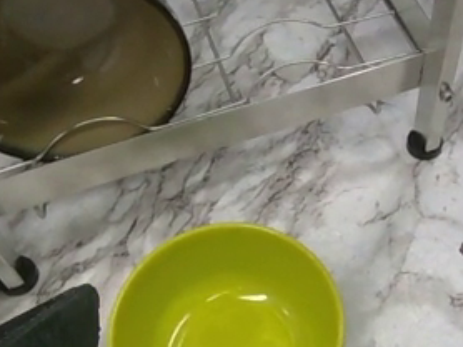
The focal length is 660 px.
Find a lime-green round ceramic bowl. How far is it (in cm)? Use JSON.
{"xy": [225, 322], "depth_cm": 36.0}
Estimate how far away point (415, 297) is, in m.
0.378
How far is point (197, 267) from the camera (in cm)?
35.2
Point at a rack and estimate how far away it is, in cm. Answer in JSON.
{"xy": [318, 39], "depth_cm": 47.7}
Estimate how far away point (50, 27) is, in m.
0.345
